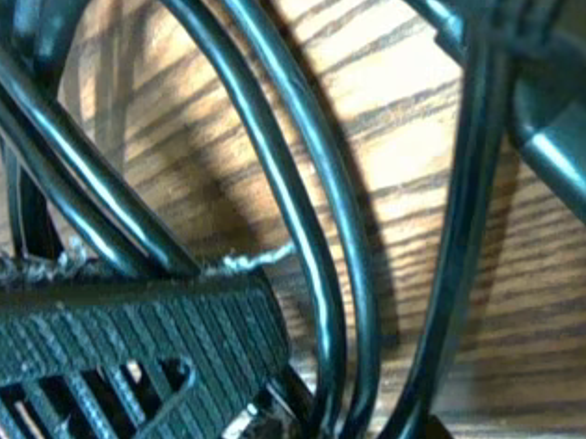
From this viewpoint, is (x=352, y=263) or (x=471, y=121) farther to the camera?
(x=352, y=263)

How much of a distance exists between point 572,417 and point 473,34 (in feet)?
0.19

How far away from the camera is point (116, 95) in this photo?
0.12 m

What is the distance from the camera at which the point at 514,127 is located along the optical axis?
67mm

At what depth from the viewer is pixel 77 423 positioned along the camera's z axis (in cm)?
8.5

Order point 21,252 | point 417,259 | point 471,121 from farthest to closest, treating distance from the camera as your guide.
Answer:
1. point 21,252
2. point 417,259
3. point 471,121

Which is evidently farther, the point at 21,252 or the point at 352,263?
the point at 21,252

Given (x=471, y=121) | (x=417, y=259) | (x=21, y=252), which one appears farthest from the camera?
(x=21, y=252)

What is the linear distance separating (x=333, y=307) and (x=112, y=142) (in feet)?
0.20

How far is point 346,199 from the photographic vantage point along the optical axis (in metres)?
0.09

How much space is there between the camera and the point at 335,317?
3.77 inches

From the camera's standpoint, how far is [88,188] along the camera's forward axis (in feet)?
0.30

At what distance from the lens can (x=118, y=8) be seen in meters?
0.11

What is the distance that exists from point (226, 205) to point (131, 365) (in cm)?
3.6

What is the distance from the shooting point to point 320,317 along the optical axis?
0.315 feet

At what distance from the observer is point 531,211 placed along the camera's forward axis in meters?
0.08

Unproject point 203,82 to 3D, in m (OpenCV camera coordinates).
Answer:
(-0.015, -0.023, 0.104)

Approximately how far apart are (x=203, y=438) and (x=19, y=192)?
5.9 centimetres

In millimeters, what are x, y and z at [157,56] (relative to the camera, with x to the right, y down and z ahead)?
(-23, -28, 108)

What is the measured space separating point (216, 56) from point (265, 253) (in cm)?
3.7

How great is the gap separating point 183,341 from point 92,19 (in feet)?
0.21

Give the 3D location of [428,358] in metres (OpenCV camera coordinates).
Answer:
(0.020, 0.020, 0.085)

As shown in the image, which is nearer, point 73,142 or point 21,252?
point 73,142
